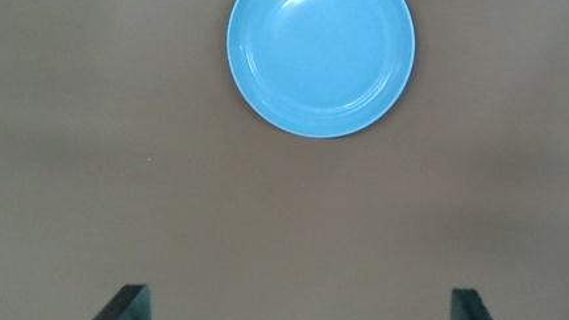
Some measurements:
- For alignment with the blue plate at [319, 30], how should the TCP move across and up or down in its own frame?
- The gripper should go 0.7 cm left and 10.5 cm up.
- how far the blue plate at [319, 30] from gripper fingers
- About 41.9 cm straight-line.
